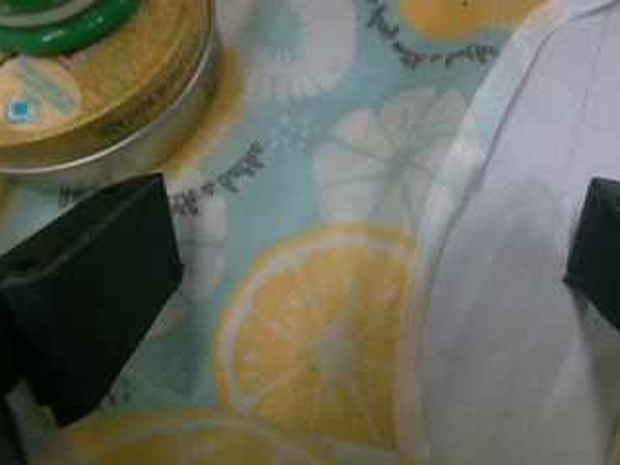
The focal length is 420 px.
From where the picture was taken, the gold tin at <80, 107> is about 83 mm away.
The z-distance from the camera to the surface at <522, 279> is 91 mm.
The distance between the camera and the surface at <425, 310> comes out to 90 mm.
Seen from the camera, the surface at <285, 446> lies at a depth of 84 mm.
